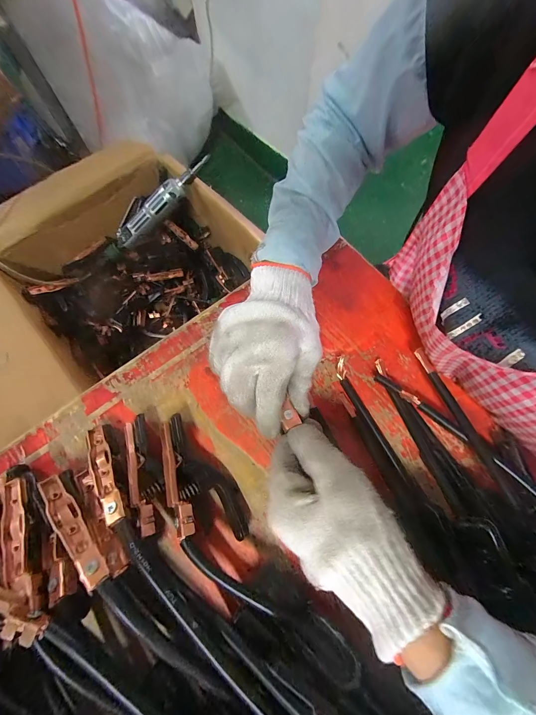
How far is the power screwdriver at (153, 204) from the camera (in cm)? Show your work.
Opposite edges: (209, 155), (109, 256)
Physical span across the line of sight ≈ 25.5 cm
Apparent span = √((209 − 109)² + (256 − 155)²) = 142 px
Focal length ≈ 280 px
Depth = focal length × physical span ÷ apparent span = 280 × 25.5 ÷ 142 = 50.3 cm
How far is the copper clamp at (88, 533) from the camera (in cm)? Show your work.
Opposite edges: (54, 474), (108, 577)
Physical span across the line of sight ≈ 8.8 cm
Apparent span = √((108 − 54)² + (577 − 474)²) = 116 px
Depth = focal length × physical span ÷ apparent span = 280 × 8.8 ÷ 116 = 21.2 cm
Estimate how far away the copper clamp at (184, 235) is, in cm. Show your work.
Opposite edges: (166, 222), (198, 248)
Physical span across the line of sight ≈ 8.6 cm
Apparent span = √((198 − 166)² + (248 − 222)²) = 41 px
Depth = focal length × physical span ÷ apparent span = 280 × 8.6 ÷ 41 = 58.7 cm
